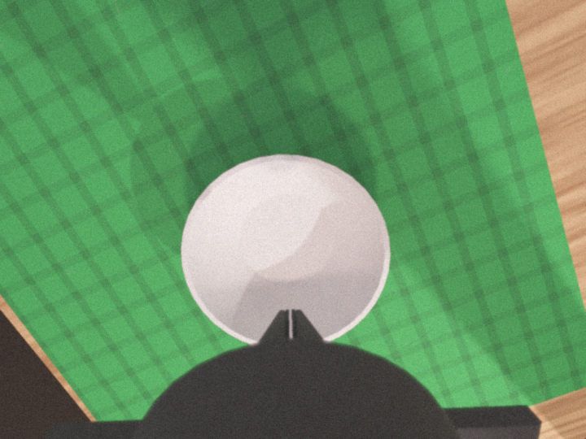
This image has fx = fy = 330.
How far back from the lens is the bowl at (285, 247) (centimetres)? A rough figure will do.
I'd say 22 cm.
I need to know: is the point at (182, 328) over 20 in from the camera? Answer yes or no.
No
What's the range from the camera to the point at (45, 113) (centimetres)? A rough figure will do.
20 cm.
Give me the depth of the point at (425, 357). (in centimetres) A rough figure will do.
Looks like 25 cm.
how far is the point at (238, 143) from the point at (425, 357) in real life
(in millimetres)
About 206 mm.
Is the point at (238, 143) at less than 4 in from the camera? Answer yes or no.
No
